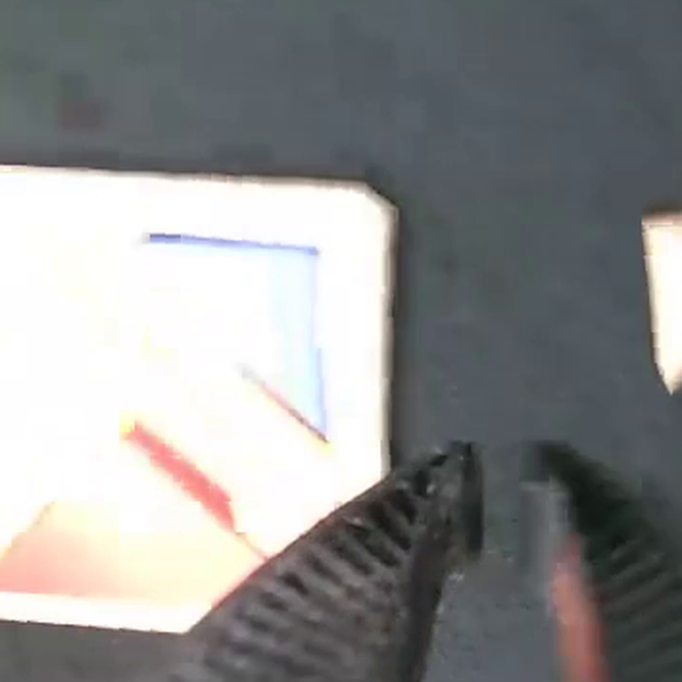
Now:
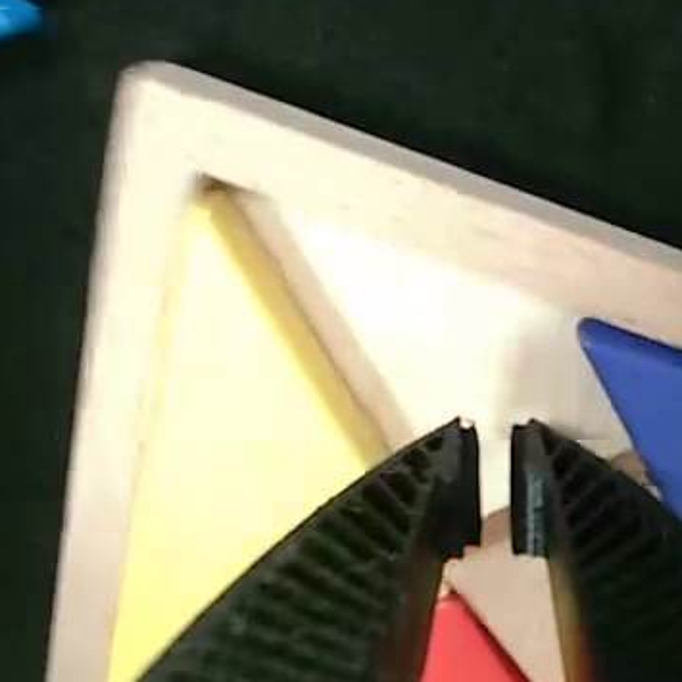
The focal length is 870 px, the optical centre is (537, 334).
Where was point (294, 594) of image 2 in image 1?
on the gripper
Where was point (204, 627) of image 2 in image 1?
on the gripper
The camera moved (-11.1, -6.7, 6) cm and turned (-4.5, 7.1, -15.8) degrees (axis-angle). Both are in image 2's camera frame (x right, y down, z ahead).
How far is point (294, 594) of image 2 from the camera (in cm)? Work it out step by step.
Match in image 1: it moves with the camera, so can't triangulate
Estimated depth ≈ 9.5 cm
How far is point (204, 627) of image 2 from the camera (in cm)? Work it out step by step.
Match in image 1: it moves with the camera, so can't triangulate
Estimated depth ≈ 9.1 cm
